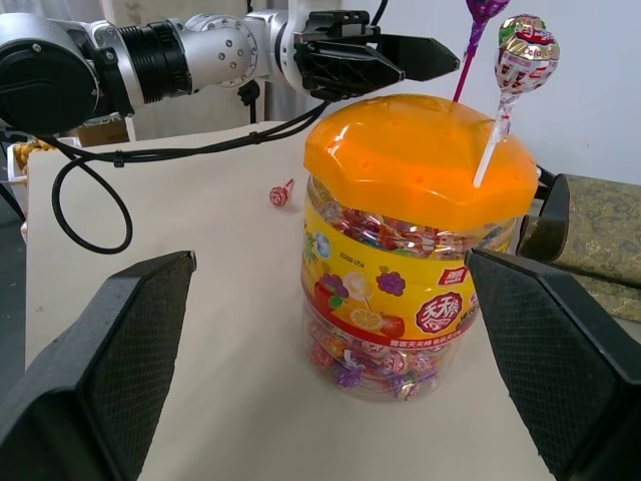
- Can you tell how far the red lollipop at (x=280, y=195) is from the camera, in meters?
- Seen from the camera, the red lollipop at (x=280, y=195) lies at a depth of 0.531 meters.
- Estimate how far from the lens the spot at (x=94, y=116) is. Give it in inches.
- From where the picture was taken, the spot at (x=94, y=116) is about 11.4 inches away.
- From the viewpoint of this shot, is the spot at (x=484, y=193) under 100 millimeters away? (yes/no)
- no
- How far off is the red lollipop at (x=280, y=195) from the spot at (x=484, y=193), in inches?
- Straight-line distance, the spot at (x=484, y=193) to the red lollipop at (x=280, y=195): 13.9 inches.
